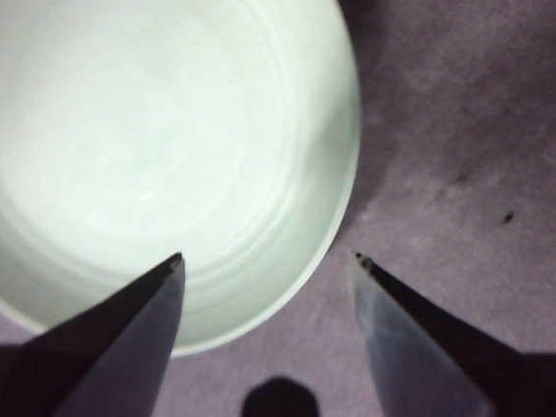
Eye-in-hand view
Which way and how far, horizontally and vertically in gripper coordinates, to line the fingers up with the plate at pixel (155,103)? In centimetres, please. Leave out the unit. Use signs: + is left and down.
5.0, -3.4
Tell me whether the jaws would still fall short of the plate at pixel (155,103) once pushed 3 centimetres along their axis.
yes
